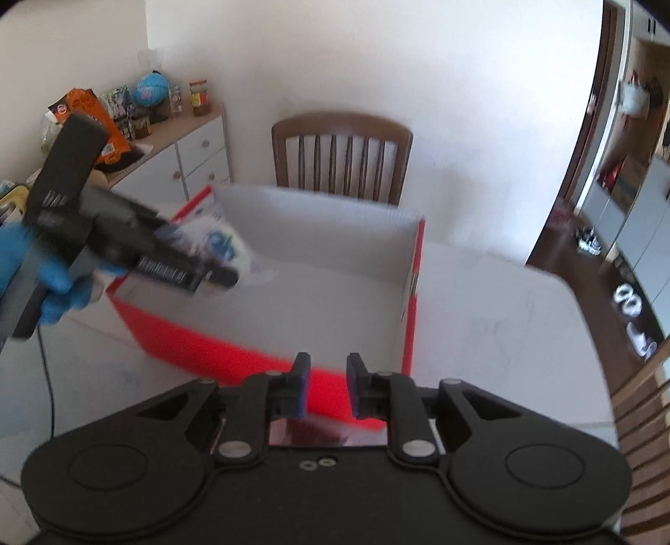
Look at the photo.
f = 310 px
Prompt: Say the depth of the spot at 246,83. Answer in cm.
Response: approx. 91.4cm

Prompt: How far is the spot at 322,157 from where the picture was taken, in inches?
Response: approx. 40.1in

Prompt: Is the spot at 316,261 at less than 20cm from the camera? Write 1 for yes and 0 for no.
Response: 0

